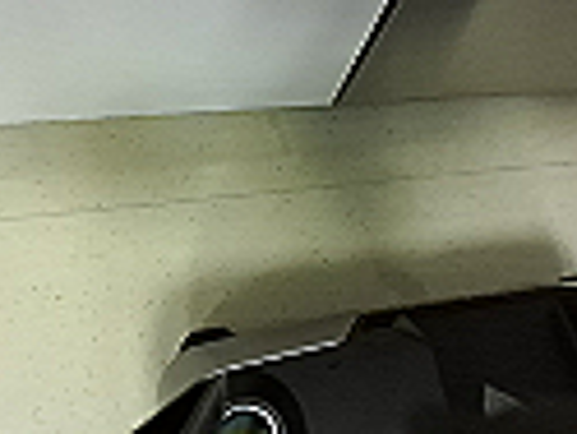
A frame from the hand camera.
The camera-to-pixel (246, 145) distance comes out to 68.6 cm.
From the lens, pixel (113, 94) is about 52.6 cm away.
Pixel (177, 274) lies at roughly 62.1 cm from the camera.
